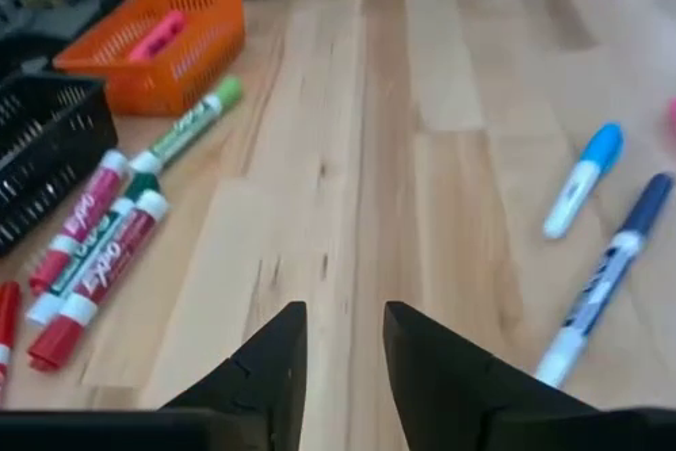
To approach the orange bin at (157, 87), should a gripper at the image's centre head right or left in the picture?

left

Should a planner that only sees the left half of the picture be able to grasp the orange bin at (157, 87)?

yes

